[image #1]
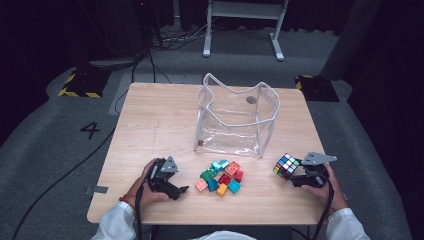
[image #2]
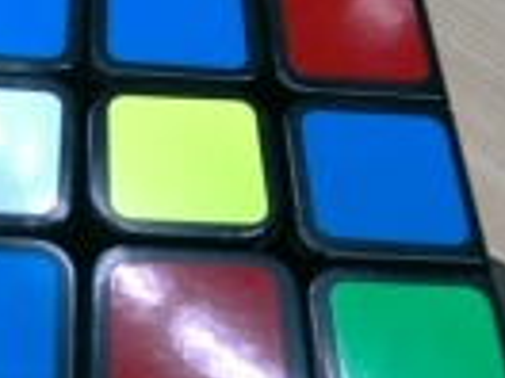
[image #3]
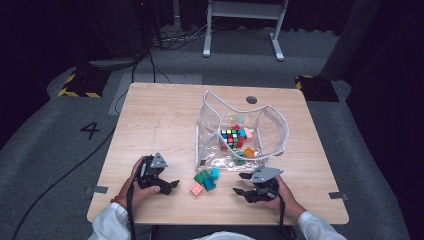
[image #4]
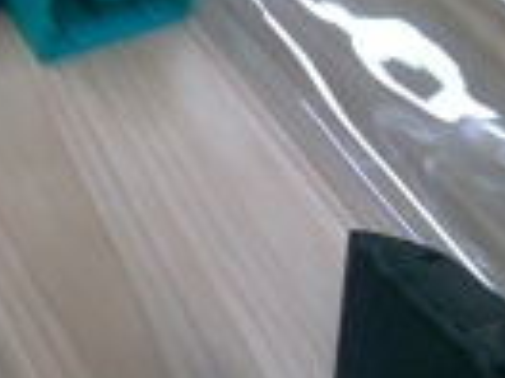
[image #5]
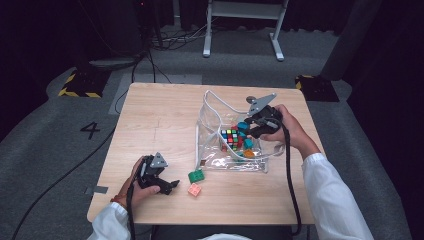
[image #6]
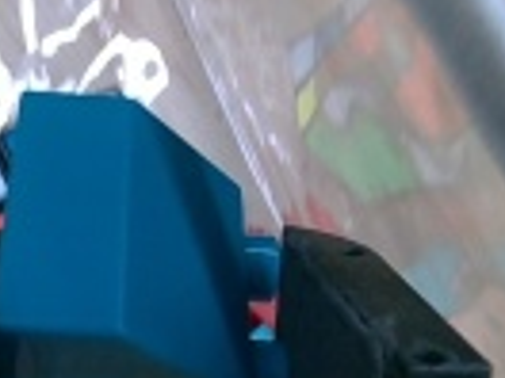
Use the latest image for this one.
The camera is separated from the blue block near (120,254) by 86 millimeters.
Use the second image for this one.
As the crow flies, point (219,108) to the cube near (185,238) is 14 millimeters.
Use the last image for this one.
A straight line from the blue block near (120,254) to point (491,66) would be 39 millimeters long.
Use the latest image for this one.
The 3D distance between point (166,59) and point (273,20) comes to 46 millimeters.
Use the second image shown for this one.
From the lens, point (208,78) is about 77 millimeters away.
